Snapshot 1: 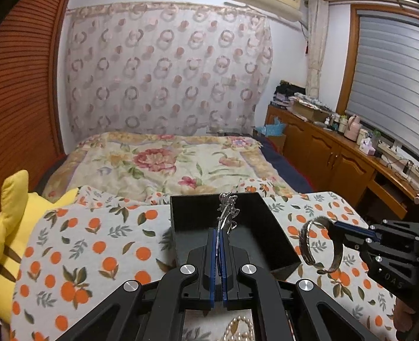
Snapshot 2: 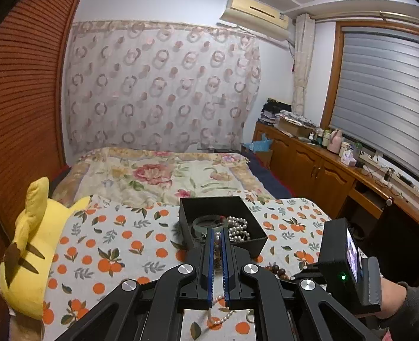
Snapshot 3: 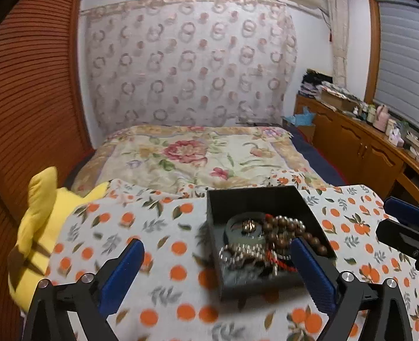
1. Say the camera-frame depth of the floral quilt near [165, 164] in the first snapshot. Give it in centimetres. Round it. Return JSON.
{"estimate_cm": 98}
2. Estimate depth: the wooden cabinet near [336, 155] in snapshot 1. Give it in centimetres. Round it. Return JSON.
{"estimate_cm": 123}
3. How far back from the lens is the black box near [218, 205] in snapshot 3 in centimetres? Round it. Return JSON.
{"estimate_cm": 24}
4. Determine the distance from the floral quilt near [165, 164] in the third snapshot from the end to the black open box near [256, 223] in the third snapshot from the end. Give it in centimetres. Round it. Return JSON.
{"estimate_cm": 80}
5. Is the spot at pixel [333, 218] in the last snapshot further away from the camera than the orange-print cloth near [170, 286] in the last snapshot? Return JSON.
{"estimate": true}
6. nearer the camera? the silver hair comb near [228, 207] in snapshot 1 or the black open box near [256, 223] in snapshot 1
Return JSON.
{"estimate": "silver hair comb"}
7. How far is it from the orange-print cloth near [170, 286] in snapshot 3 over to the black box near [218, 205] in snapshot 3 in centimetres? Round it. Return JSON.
{"estimate_cm": 12}
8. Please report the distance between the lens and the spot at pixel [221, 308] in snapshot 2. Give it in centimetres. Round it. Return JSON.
{"estimate_cm": 21}
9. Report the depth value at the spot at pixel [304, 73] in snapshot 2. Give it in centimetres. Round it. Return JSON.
{"estimate_cm": 182}
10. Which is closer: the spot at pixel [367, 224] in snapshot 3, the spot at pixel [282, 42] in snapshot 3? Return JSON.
{"estimate": "spot at pixel [367, 224] in snapshot 3"}
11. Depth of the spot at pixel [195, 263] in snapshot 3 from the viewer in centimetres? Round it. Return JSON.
{"estimate_cm": 20}
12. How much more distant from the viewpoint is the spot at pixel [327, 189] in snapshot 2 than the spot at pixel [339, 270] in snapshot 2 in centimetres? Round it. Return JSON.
{"estimate_cm": 120}
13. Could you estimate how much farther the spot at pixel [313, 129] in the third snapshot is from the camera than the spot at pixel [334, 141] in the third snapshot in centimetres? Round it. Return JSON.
{"estimate_cm": 24}
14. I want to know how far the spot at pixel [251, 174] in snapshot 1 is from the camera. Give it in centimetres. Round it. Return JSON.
{"estimate_cm": 98}
